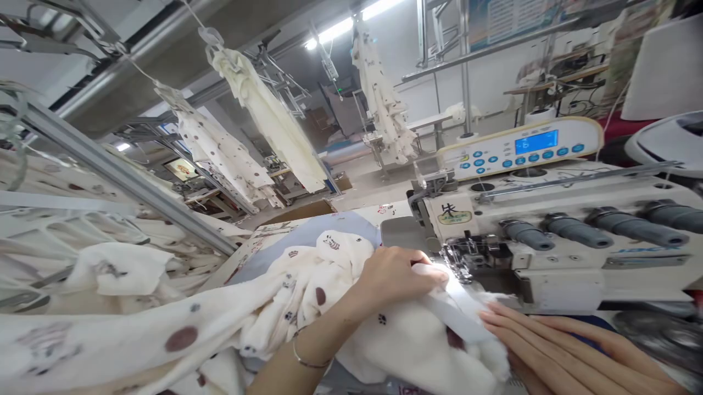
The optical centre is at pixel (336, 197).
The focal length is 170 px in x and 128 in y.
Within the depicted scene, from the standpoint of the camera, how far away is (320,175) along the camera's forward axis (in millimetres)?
1190

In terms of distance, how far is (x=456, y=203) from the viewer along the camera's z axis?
19.6 cm

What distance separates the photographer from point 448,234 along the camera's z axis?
210 mm

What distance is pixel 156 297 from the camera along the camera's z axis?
31.3cm

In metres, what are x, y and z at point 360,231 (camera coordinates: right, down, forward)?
(0.076, 0.144, 0.555)

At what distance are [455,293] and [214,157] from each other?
4.954ft

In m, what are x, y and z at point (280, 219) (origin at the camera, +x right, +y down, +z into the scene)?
(-0.443, 0.219, 1.354)

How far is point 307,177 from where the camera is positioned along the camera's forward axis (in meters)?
1.161

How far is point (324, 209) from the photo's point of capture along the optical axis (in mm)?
1316

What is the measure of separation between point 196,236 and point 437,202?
98.7cm

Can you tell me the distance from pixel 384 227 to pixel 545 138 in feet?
0.961

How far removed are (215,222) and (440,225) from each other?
0.965 metres

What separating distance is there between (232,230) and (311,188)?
22.78 inches

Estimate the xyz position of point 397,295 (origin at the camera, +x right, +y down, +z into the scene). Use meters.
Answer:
(0.062, 0.132, 0.176)

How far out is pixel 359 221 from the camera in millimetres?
634

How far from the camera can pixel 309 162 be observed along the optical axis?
112.2 cm

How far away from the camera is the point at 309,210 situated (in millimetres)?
1336
